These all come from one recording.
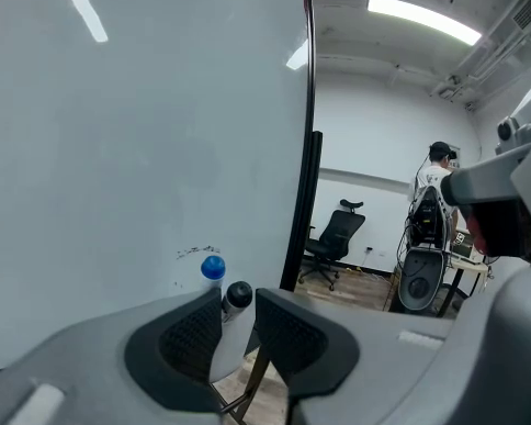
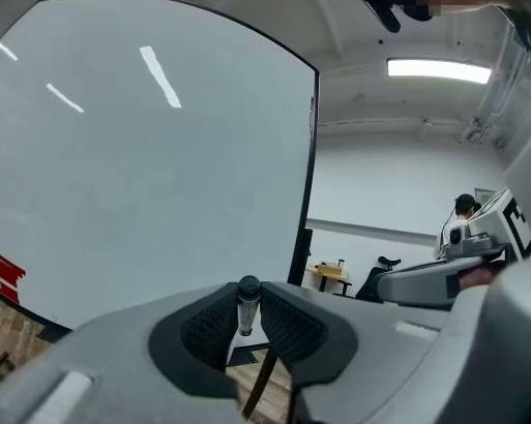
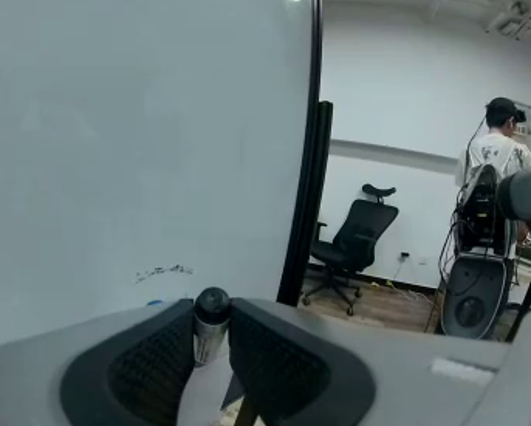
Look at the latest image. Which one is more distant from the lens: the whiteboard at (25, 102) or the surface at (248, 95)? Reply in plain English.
The surface at (248, 95), by depth.

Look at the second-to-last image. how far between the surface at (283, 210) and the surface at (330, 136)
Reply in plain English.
Somewhere around 315.1cm.

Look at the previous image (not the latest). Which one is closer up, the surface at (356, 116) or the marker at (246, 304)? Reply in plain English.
That would be the marker at (246, 304).

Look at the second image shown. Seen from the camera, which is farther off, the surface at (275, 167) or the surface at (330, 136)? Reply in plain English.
The surface at (330, 136) sits farther back.

